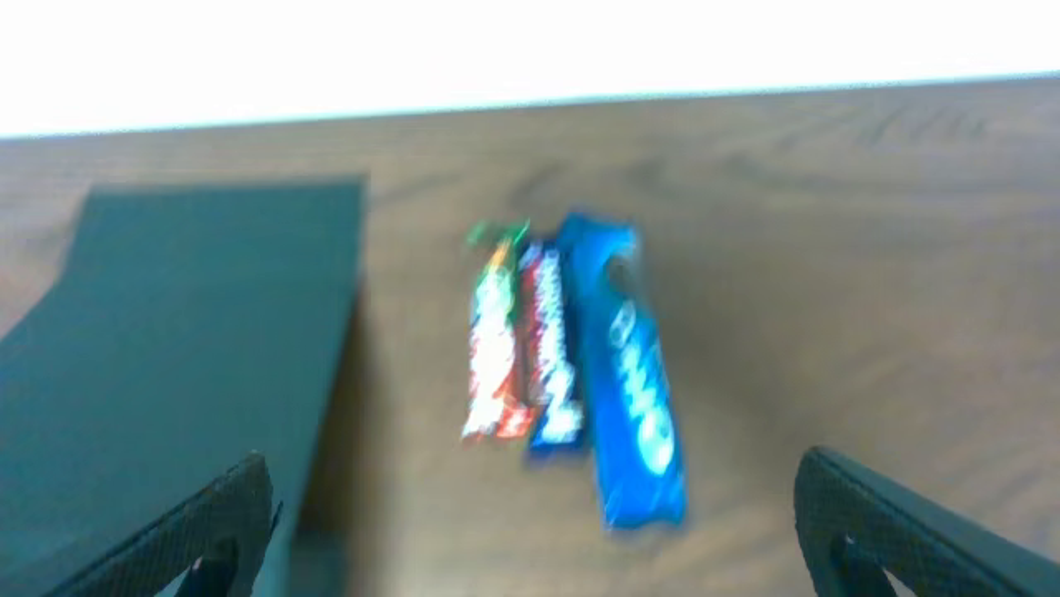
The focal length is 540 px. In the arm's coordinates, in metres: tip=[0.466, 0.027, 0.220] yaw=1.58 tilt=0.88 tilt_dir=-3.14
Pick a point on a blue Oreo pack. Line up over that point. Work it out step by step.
Blue Oreo pack: at (620, 355)
Going straight down, the gripper lands at: (522, 536)
Offset right in the picture ≈ 0.054 m
Offset up in the picture ≈ 0.092 m
Picture right, in the arm's axes = (cos(yaw), sin(yaw)) = (cos(1.58), sin(1.58)) = (-0.009, 1.000)
Picture up, in the arm's axes = (-sin(yaw), cos(yaw)) = (-1.000, -0.009)
Move = offset right · picture right + offset up · picture up = 0.054 · (-0.009, 1.000) + 0.092 · (-1.000, -0.009) = (-0.092, 0.053) m
Target = tip + move = (0.466, 0.027) + (-0.092, 0.053) = (0.374, 0.080) m
Length of the move = √((-0.092)² + 0.053²) = 0.106 m
Lined up already (within 0.02 m)? 0.106 ≥ 0.02, so no
